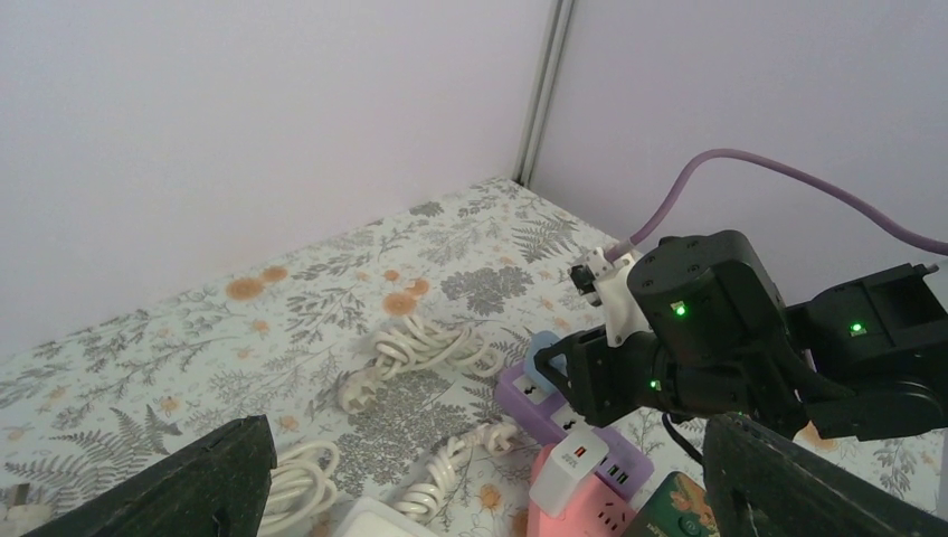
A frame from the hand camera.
Query: On the screen, to get to the white charger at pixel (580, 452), which vertical direction does the light blue plug need to take?
Result: down
Query: Hey, quick question: would the white charger be too wide for the gripper if the fingers open to 0.015m?
Result: Yes
